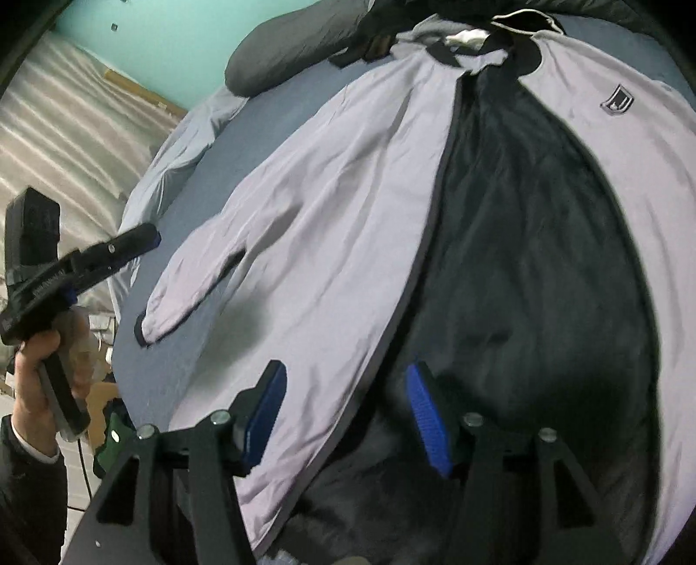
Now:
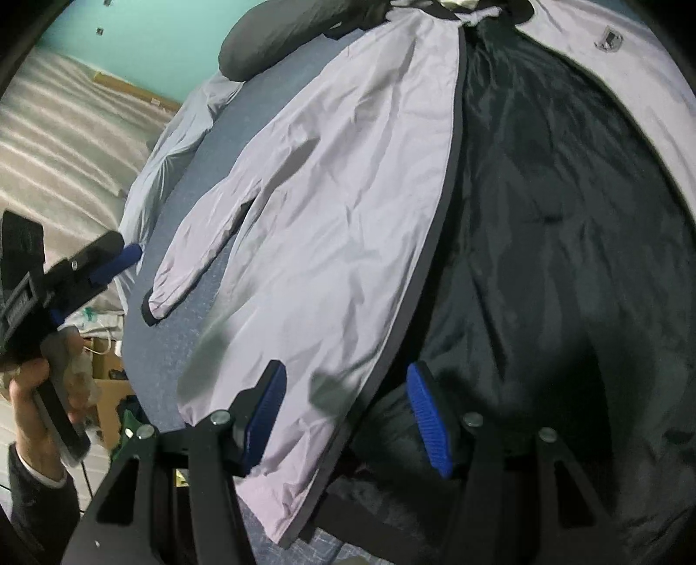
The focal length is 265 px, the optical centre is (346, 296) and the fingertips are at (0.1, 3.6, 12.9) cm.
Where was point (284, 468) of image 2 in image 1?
[254, 503]
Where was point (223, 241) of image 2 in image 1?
[212, 284]
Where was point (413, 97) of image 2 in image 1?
[397, 169]
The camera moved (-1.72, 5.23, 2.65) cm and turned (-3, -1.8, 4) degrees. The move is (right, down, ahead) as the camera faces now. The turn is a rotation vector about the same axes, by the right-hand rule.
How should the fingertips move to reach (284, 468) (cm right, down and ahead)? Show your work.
In image 1: (254, 503)
Lens distortion: too large to triangulate
Estimated depth ≈ 14.1 cm
Right of the camera ≈ -4.0 cm
Down from the camera ≈ 11.1 cm
From the fingertips = (right, down, depth) - fingertips = (-4.0, 11.1, 14.1) - (0.1, 3.6, 12.9) = (-4.1, 7.5, 1.2) cm
Would closing now pinch that exact spot? no
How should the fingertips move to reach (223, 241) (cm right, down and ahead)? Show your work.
In image 1: (212, 284)
Lens distortion: too large to triangulate
Estimated depth ≈ 31.2 cm
Right of the camera ≈ -16.0 cm
Down from the camera ≈ -7.1 cm
From the fingertips = (right, down, depth) - fingertips = (-16.0, -7.1, 31.2) - (0.1, 3.6, 12.9) = (-16.1, -10.7, 18.3) cm
Would closing now pinch that exact spot? no
